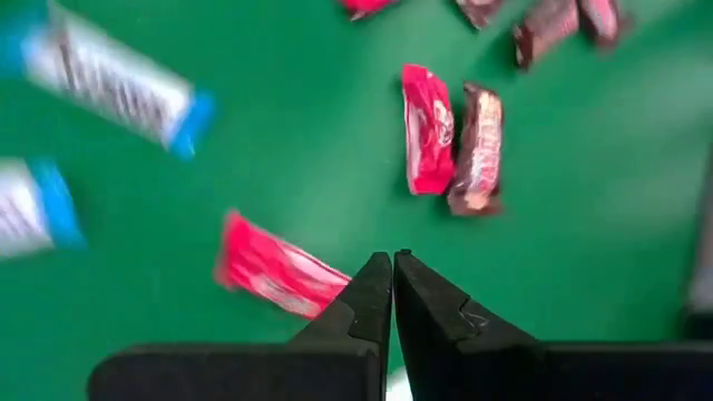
Q1. In a top-to-bottom list of what's in the photo, would the red bar seen at (277,273) be placed ahead of the brown bar seen at (478,145)?
A1. no

Q2. Where should a robot be, left or right of the brown bar seen at (478,145), to push it away from the side edge of the picture it's nearest?
A2. right

Q3. To bring the brown bar seen at (478,145) into the middle of the view after focusing on the red bar seen at (277,273), should I tell the operator to pan left or right?
A3. right

Q4. Discarding the one that sits lower in the picture, which of the brown bar seen at (478,145) or the red bar seen at (277,273) is kept?
A4. the brown bar

